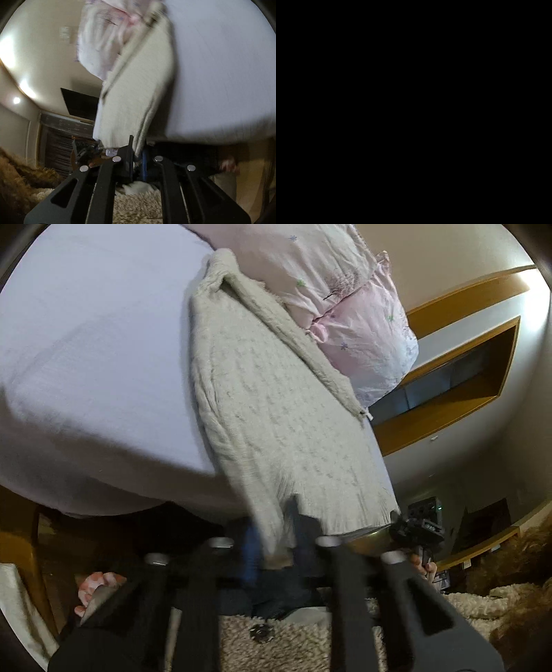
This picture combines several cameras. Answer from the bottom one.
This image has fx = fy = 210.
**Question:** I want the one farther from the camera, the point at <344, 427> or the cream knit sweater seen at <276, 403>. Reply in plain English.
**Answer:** Comparing how far the point at <344, 427> and the cream knit sweater seen at <276, 403> are from the camera, the farther is the point at <344, 427>.

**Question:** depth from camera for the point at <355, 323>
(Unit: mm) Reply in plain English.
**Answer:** The camera is separated from the point at <355, 323> by 475 mm.

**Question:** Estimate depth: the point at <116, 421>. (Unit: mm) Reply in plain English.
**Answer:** Along the camera's viewing axis, the point at <116, 421> is 61 mm out.

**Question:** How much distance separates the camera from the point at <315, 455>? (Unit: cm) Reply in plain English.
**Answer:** In camera coordinates, the point at <315, 455> has a depth of 18.8 cm.

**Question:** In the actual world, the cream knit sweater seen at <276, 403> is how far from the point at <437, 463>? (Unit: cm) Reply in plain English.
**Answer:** Measured point to point, the cream knit sweater seen at <276, 403> and the point at <437, 463> are 303.5 cm apart.

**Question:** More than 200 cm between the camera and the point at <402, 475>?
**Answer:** Yes.

